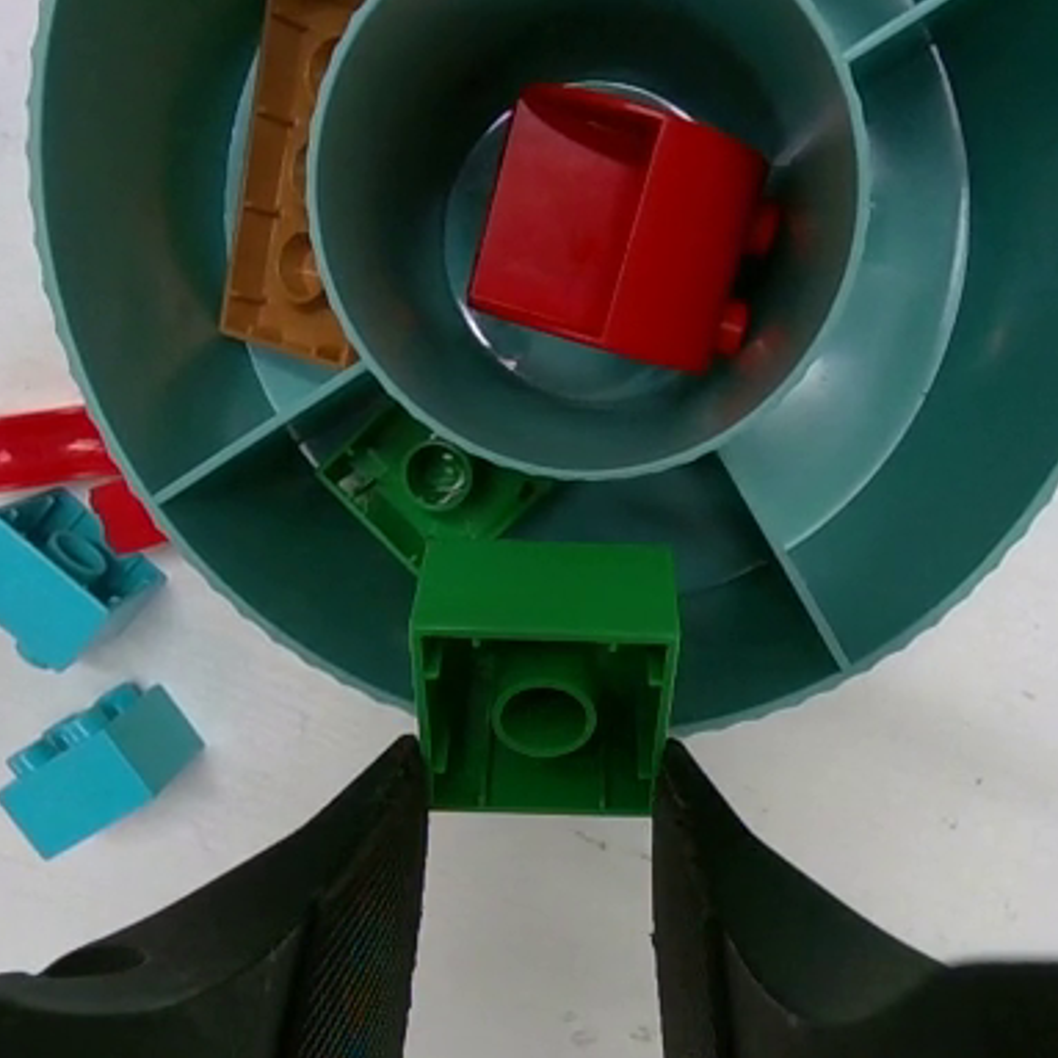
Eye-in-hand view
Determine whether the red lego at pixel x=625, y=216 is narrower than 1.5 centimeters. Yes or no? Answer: no
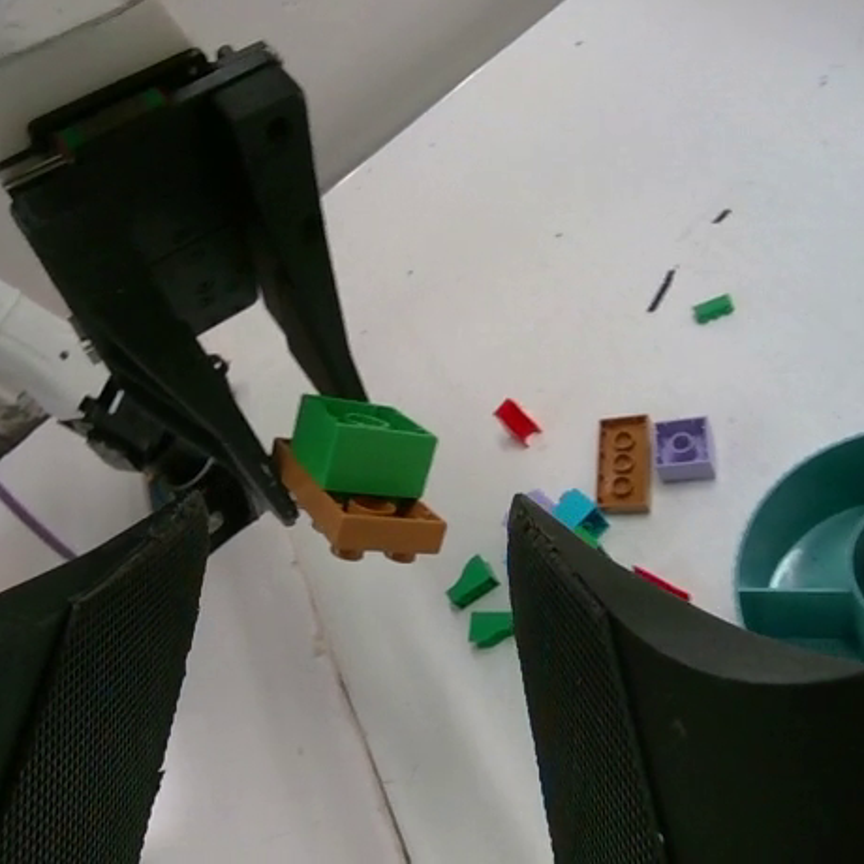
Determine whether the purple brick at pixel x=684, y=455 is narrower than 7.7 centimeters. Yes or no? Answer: yes
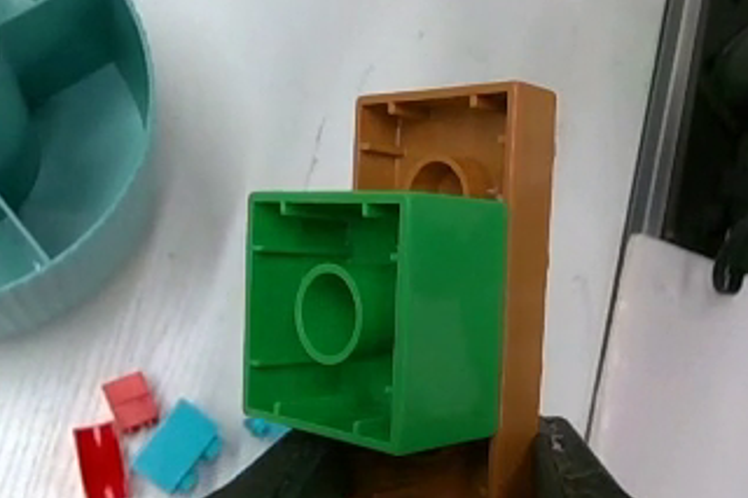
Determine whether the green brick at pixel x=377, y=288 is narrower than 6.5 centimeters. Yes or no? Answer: yes
